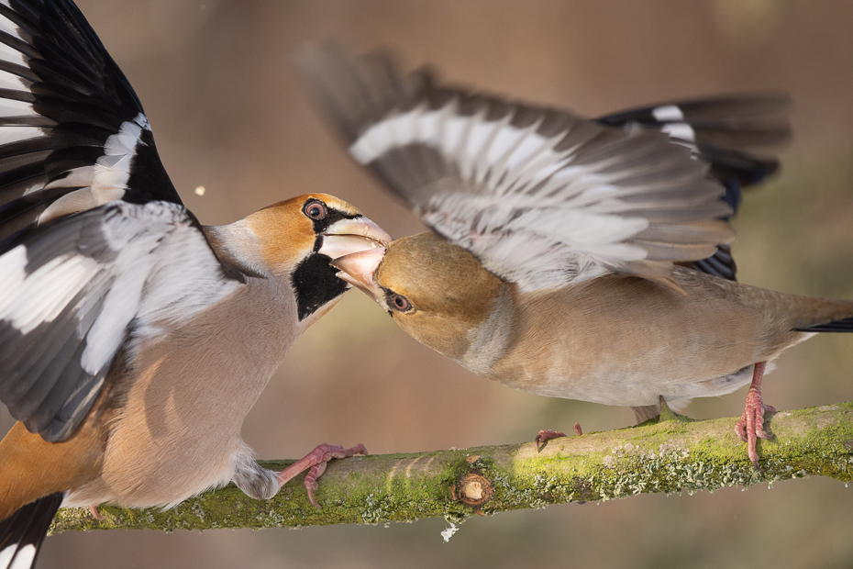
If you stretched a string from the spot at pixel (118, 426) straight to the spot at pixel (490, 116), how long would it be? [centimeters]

roughly 11.5 cm

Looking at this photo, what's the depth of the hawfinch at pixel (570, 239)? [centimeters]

Its depth is about 21.7 cm.

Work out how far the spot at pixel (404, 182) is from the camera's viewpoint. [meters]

The spot at pixel (404, 182) sits about 0.191 m away.

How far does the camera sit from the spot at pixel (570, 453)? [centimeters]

It's about 23.7 cm away.

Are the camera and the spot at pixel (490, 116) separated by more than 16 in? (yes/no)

no

